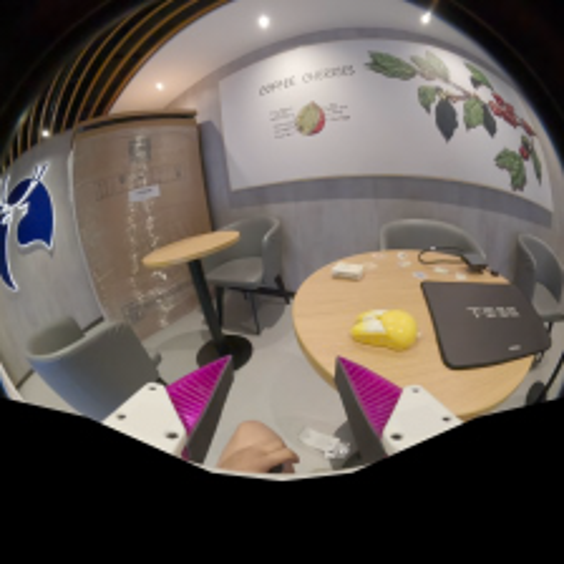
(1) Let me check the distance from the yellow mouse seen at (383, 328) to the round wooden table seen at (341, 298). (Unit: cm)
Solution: 14.8
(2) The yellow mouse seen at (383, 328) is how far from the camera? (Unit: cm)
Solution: 25.7
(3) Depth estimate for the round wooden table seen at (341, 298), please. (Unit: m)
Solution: 0.401
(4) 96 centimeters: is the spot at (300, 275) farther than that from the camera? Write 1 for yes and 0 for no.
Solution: 1
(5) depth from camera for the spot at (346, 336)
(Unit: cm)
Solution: 29.9
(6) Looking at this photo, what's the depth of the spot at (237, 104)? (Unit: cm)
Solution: 137.9
